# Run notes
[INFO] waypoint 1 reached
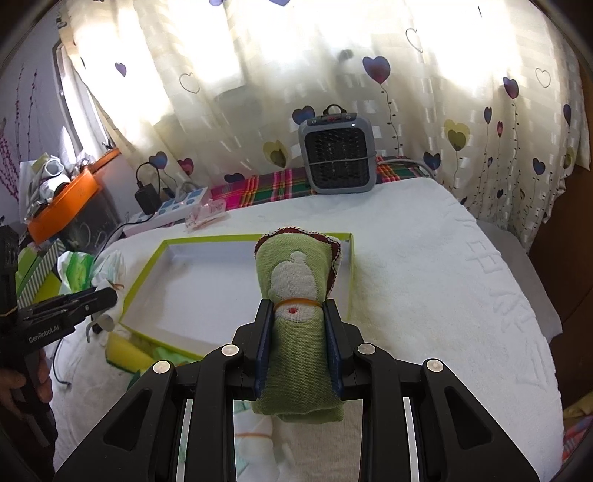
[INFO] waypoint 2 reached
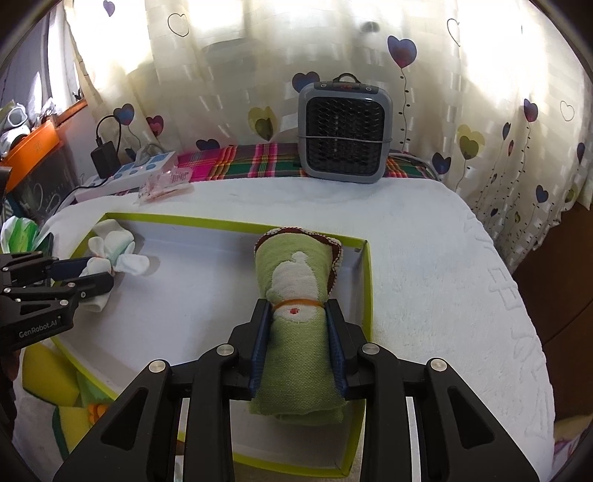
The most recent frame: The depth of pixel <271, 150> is 377 mm.
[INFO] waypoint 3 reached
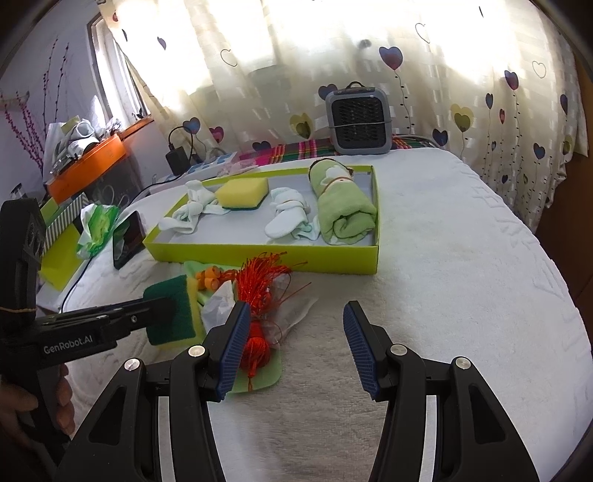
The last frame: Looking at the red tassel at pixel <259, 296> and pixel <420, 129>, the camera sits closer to the red tassel at pixel <259, 296>.
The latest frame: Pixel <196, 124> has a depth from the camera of 470 mm.
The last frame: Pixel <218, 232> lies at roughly 277 mm from the camera.
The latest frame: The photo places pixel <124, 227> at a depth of 362 mm.
